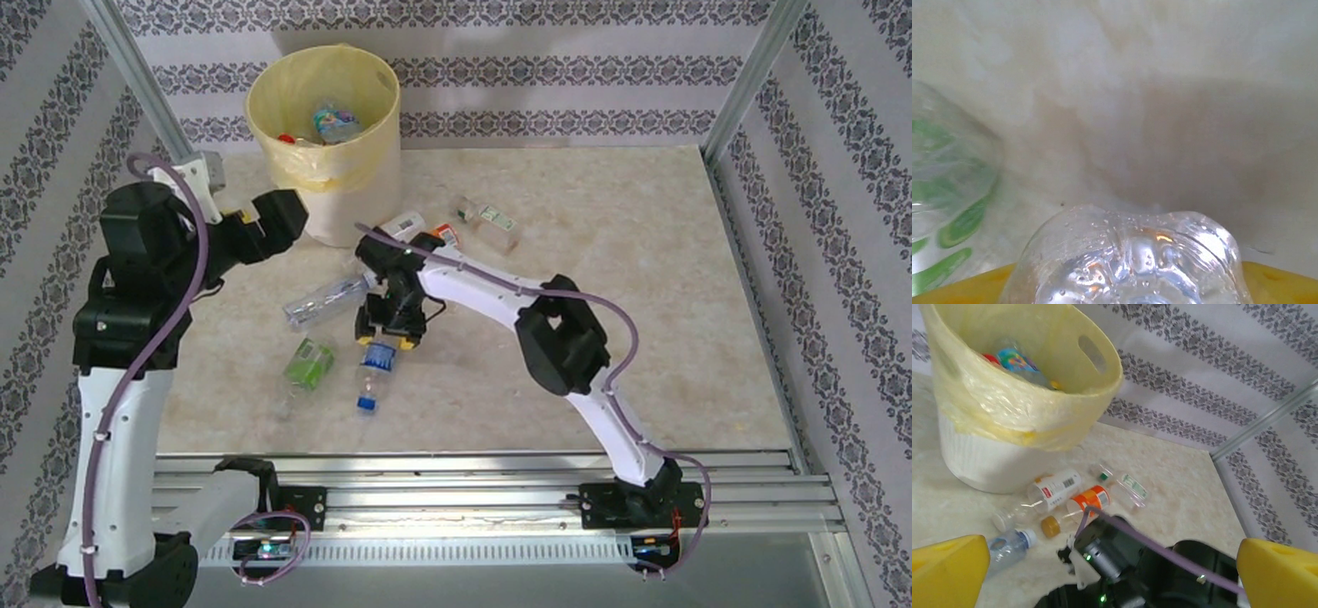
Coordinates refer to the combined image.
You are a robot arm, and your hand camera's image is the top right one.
The distance between the lens and pixel x=1155, y=197 is 5in.
In the real scene, pixel x=964, y=158 and pixel x=1198, y=74 are separated by 5in, point to point.
The camera sees pixel x=964, y=158 at a depth of 6in.
Pixel x=1263, y=48 is at a depth of 3in.
